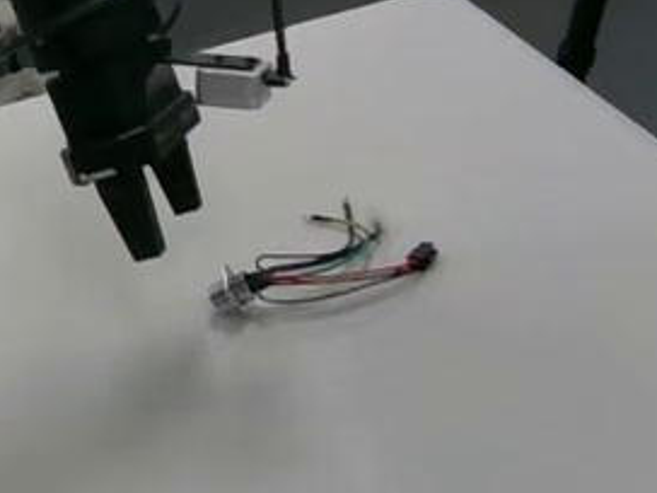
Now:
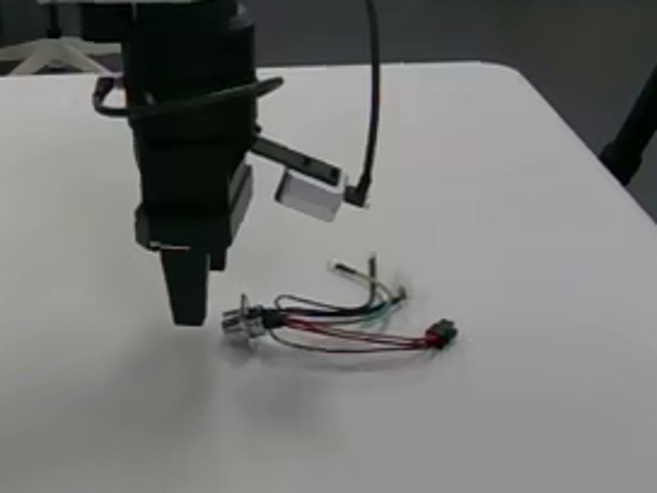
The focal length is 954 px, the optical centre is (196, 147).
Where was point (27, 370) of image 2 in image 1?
[33, 387]
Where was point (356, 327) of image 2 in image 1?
[339, 270]
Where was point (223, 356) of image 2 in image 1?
[217, 329]
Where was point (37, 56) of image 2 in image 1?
[5, 92]
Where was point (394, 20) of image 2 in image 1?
out of view
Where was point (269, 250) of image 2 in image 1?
[245, 218]
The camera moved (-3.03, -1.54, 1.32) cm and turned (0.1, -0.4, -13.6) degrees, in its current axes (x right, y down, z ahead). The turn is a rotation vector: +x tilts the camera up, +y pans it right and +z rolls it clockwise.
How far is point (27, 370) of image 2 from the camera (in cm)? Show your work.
Same point in image 1: (33, 387)
Lens distortion: small
Without the rotation = (33, 387) rotated by (-0.1, 0.4, 13.6) degrees = (-12, 344)
Parallax in x = -12 - 27 = -39 px
Pixels from centre = -12 - 196 = -208 px
Depth = (focal length * move right - pixels from centre * move ahead) / parallax = (954 * (-3.03) - (-208) * 1.32) / (-39) = (-2890.62 - (-274.56)) / (-39) = -2616.06 / (-39) = 67.1 cm
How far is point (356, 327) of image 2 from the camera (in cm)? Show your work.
Same point in image 1: (339, 270)
Lens distortion: small
Without the rotation = (339, 270) rotated by (-0.1, 0.4, 13.6) degrees = (313, 303)
Parallax in x = 313 - 356 = -43 px
Pixels from centre = 313 - 196 = 117 px
Depth = (focal length * move right - pixels from centre * move ahead) / parallax = (954 * (-3.03) - 117 * 1.32) / (-43) = (-2890.62 - 154.44) / (-43) = -3045.06 / (-43) = 70.8 cm
